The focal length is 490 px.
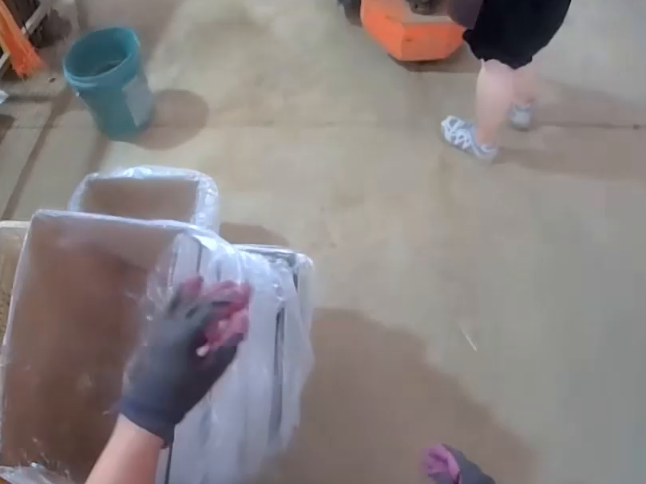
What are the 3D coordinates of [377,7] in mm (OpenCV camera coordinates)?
(222, -971, 1874)

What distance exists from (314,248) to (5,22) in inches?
59.60

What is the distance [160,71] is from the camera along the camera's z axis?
1998 mm

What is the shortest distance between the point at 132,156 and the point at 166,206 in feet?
1.93

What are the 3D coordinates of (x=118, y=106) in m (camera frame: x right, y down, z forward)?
(-0.784, -0.483, 1.700)

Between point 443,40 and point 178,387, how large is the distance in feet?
5.92

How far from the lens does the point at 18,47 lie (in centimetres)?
158.8

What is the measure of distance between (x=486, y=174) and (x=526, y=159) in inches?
8.93

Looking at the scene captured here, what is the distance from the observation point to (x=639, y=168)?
5.954ft

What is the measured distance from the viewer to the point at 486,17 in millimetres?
1185

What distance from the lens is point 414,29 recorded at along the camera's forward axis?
1.82m

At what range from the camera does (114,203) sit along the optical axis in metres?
1.33

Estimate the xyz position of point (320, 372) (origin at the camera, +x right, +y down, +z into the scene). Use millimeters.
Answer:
(-11, 385, 1415)

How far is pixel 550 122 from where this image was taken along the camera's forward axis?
6.334ft

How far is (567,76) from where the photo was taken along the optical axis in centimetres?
213.7

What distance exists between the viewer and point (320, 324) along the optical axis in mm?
1482
